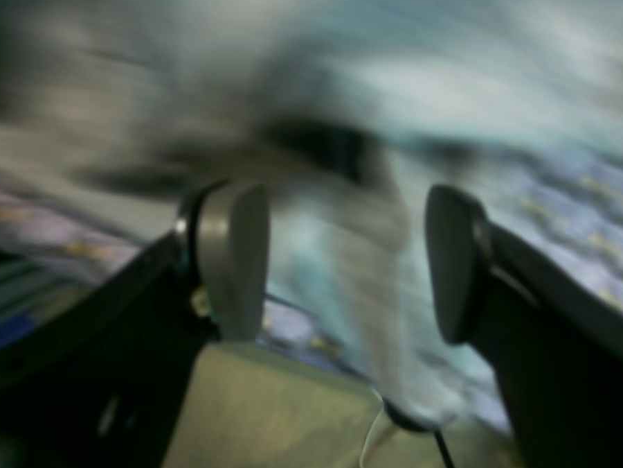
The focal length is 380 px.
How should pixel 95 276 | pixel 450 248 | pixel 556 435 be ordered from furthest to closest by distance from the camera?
pixel 95 276
pixel 450 248
pixel 556 435

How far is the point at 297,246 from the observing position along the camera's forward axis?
0.166 metres

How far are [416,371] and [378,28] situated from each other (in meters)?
0.151

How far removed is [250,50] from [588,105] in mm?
136

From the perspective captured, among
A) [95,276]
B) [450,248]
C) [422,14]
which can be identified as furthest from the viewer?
[95,276]

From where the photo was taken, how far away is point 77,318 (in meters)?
0.068

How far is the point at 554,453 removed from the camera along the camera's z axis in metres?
0.064

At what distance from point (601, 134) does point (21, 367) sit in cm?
19.3

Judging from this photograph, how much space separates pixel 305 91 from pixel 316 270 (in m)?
0.074

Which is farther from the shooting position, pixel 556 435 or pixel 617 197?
pixel 617 197

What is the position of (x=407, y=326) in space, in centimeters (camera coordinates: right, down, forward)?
(4.5, 4.3, 17.3)

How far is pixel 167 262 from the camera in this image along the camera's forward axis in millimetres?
82

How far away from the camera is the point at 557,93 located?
14.3 centimetres

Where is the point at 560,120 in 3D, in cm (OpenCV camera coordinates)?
(10.2, -4.6, 14.6)

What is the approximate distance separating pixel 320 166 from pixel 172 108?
64 millimetres

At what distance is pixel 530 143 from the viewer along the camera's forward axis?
149 mm

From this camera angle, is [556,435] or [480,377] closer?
[556,435]

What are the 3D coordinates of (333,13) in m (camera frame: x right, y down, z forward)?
(0.009, -0.083, 0.143)

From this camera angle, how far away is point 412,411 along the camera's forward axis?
0.602 feet

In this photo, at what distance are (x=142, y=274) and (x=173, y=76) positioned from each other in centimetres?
10.5

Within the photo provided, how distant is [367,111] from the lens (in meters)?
0.151

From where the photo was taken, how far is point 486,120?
5.84 inches

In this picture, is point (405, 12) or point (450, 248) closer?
point (450, 248)
